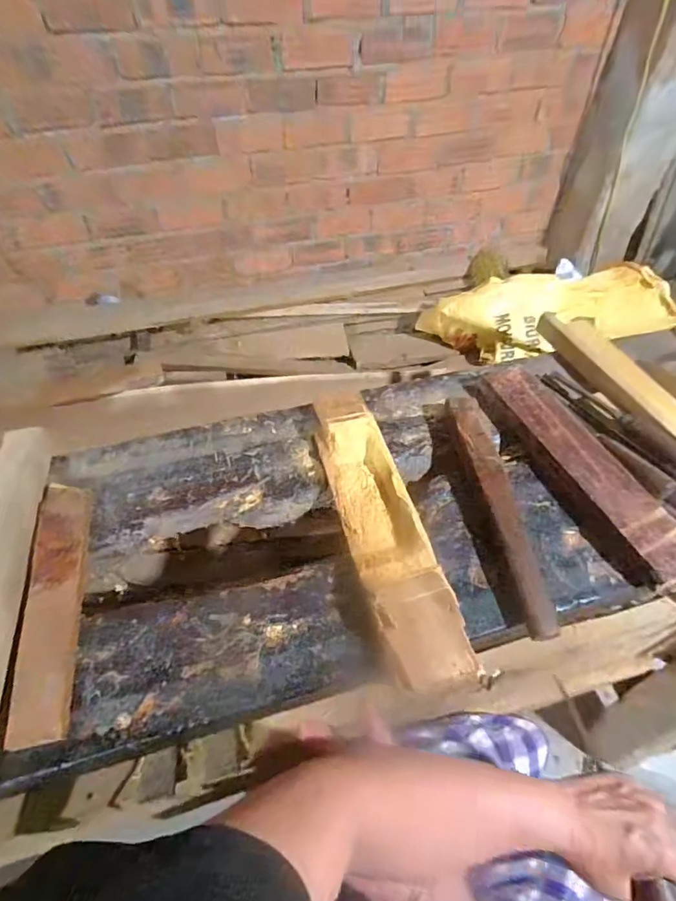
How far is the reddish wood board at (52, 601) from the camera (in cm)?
53.0
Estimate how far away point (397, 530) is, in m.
0.554
